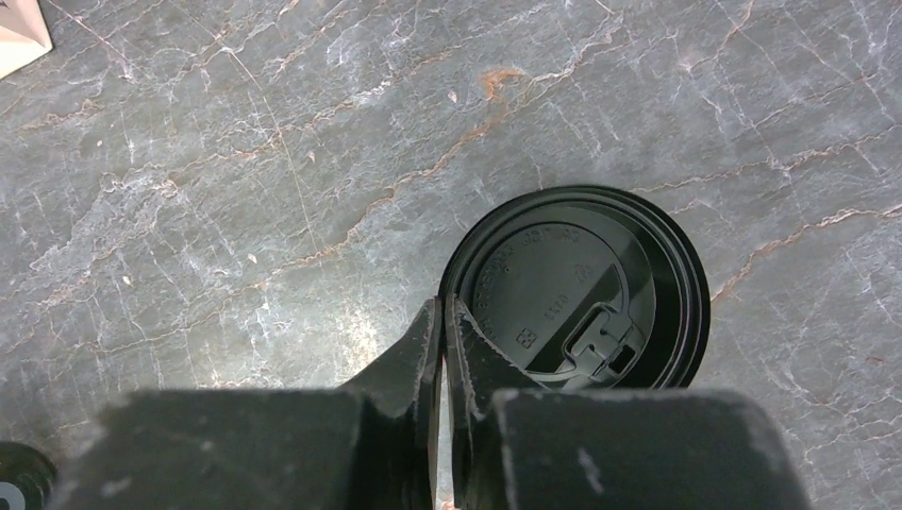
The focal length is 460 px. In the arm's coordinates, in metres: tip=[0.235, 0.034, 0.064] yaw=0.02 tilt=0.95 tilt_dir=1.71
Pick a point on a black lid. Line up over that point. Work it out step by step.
Black lid: pixel (574, 275)
Where the gripper would land: (467, 300)
Gap right in the image ≈ 0.047 m
Gap up in the image ≈ 0.010 m
Image right, in the arm's axes = (cos(yaw), sin(yaw)) = (cos(0.02), sin(0.02)) = (1.000, 0.020)
Image up, in the arm's axes = (-sin(yaw), cos(yaw)) = (-0.020, 1.000)
Move = gap right * image right + gap up * image up = 0.047 * (1.000, 0.020) + 0.010 * (-0.020, 1.000) = (0.047, 0.011) m
New position = tip + move = (0.235, 0.034) + (0.047, 0.011) = (0.282, 0.045) m
Length of the move = sqrt(0.047^2 + 0.011^2) = 0.048 m
Lined up before moving (within 0.02 m)? 0.048 >= 0.02, so no
